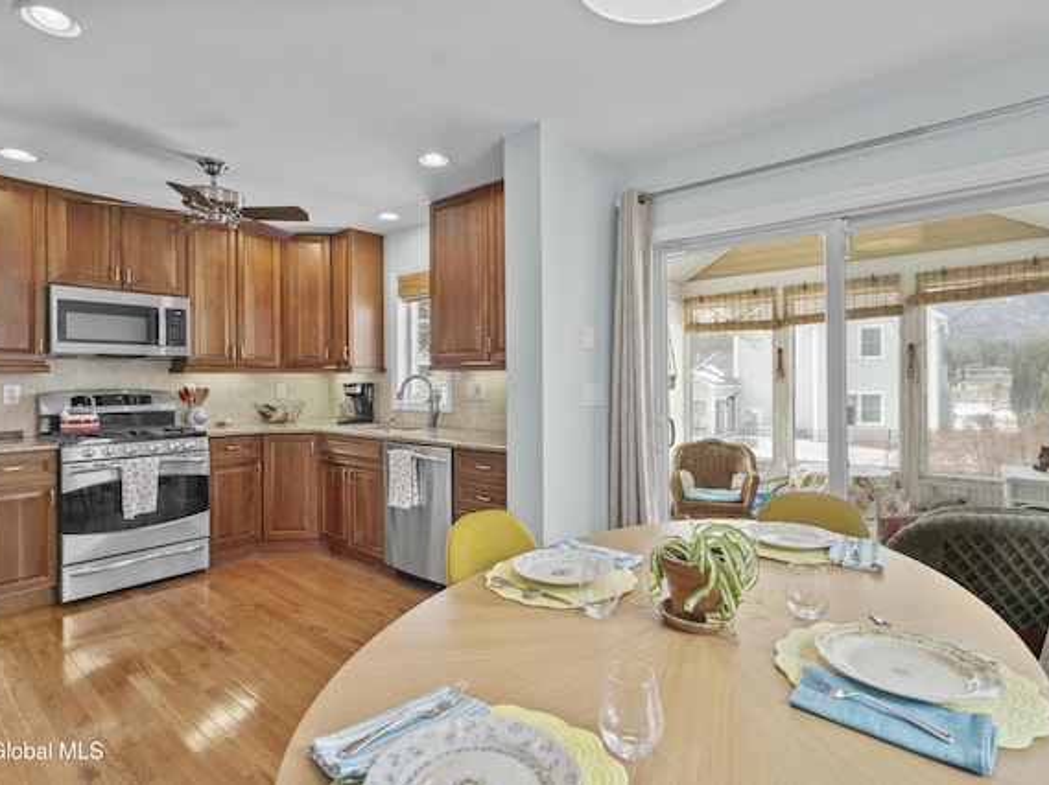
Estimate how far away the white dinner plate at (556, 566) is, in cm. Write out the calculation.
Opposite edges: (511, 566), (613, 566)
True size ≈ 26.2 cm
Size in the image = 613 − 511 = 102 px
Focal length ≈ 590 px
Depth = focal length × true size / size in the image = 590 × 26.2 / 102 = 151.5 cm
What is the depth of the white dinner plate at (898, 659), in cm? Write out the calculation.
Opposite edges: (815, 642), (1003, 688)
True size ≈ 33.3 cm
Size in the image = √((1003 − 815)² + (688 − 642)²) = 194 px
Depth = focal length × true size / size in the image = 590 × 33.3 / 194 = 101.3 cm
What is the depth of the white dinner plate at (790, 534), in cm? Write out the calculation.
Opposite edges: (742, 529), (837, 536)
True size ≈ 28.9 cm
Size in the image = √((837 − 742)² + (536 − 529)²) = 95 px
Depth = focal length × true size / size in the image = 590 × 28.9 / 95 = 179.5 cm
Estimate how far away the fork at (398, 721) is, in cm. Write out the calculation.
Opposite edges: (337, 756), (466, 687)
True size ≈ 21.3 cm
Size in the image = √((466 − 337)² + (756 − 687)²) = 146 px
Depth = focal length × true size / size in the image = 590 × 21.3 / 146 = 86.1 cm
